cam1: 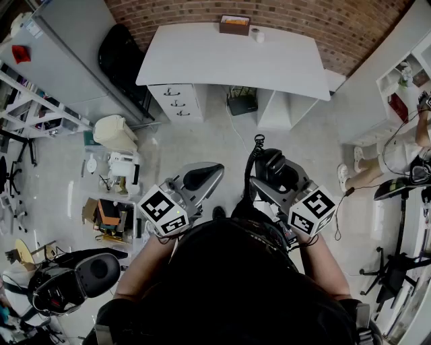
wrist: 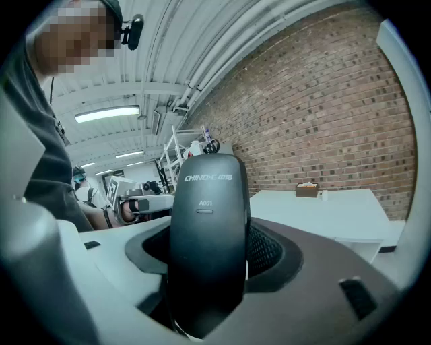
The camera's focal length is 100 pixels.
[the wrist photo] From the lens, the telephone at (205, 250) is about 7.2 centimetres away.
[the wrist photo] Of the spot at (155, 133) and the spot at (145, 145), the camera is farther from the spot at (145, 145).
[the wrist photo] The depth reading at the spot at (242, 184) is 9.0 centimetres.
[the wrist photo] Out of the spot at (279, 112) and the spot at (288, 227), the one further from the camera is the spot at (279, 112).
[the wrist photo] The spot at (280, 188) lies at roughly 107.5 centimetres from the camera.
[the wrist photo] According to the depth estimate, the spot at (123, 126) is 226.1 centimetres from the camera.
